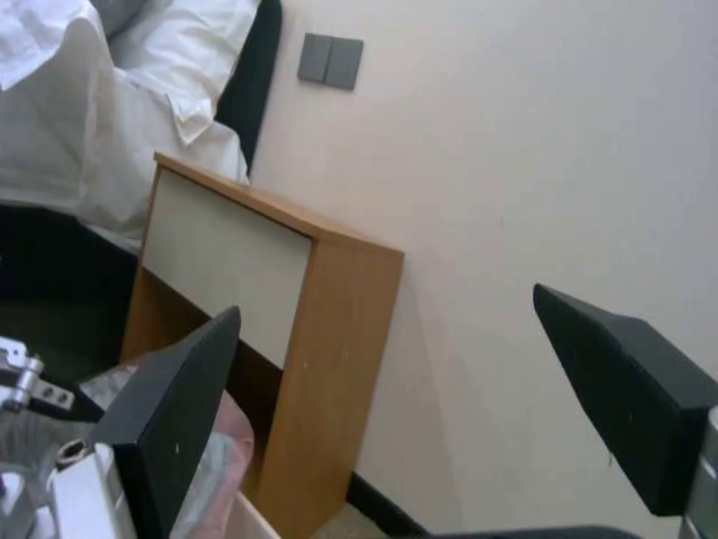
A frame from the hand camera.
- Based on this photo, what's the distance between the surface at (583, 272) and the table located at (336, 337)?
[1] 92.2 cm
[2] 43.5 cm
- 2
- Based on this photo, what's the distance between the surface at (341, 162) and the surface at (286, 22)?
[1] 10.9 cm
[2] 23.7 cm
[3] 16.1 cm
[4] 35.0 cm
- 4
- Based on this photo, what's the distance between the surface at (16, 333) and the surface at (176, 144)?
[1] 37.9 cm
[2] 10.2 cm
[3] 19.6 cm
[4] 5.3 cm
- 1
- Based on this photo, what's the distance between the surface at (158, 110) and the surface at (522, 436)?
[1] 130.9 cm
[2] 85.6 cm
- 2
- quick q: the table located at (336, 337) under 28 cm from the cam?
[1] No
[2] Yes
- 1
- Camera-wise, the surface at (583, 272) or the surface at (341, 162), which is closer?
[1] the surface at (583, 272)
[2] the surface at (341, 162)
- 1
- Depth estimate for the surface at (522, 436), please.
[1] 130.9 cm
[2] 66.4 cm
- 2
